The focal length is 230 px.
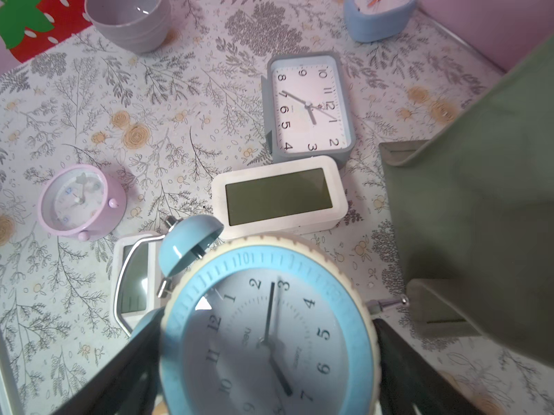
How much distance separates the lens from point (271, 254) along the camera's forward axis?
3.53 inches

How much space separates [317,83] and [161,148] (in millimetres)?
229

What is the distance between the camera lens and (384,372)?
8.6 centimetres

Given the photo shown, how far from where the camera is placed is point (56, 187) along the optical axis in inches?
10.66

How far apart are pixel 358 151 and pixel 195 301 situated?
11.17 inches

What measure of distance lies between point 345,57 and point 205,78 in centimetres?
21.9

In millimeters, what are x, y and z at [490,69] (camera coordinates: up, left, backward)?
(191, -314, -354)

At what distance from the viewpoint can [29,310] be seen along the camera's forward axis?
0.258 meters

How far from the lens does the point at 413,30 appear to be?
1.238ft

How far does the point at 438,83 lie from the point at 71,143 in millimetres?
538

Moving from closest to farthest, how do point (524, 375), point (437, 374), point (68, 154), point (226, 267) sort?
point (437, 374)
point (226, 267)
point (524, 375)
point (68, 154)

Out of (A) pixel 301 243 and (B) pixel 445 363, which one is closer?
(A) pixel 301 243

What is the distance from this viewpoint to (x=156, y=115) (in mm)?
334

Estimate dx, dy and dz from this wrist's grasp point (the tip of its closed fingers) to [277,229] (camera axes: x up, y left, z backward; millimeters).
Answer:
(29, -4, -140)

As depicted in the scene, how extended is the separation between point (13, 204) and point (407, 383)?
1.488ft

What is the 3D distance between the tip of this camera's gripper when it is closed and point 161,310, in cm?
4.8

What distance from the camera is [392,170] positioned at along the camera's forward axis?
304 millimetres

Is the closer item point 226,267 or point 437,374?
point 437,374

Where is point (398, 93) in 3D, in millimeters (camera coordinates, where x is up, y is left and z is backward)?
(154, -174, -342)

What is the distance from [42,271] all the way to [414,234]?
447 mm

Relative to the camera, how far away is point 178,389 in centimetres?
8.5

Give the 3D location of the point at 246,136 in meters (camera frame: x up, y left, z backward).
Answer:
(0.093, 0.043, -0.323)

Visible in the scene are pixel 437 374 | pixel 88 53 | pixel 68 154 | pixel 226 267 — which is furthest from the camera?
pixel 88 53

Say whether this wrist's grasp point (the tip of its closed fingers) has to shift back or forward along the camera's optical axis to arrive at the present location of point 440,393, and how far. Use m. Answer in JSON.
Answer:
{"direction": "back", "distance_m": 0.033}

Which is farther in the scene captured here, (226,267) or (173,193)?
(173,193)

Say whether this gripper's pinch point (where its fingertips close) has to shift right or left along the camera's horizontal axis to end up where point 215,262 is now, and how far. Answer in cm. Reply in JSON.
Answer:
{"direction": "left", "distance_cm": 2.0}

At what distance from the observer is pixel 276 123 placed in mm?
294
